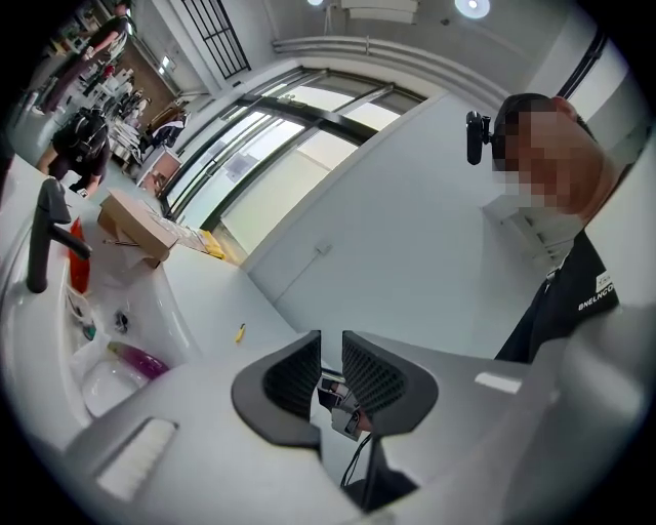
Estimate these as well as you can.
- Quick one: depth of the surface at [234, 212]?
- 63.0 in
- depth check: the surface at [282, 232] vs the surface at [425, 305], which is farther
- the surface at [282, 232]
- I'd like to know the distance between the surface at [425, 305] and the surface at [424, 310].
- 1.4 in
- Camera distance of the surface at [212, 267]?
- 27.6 in
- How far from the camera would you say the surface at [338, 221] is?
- 42.0 in
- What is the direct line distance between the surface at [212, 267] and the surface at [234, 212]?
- 46.6 in
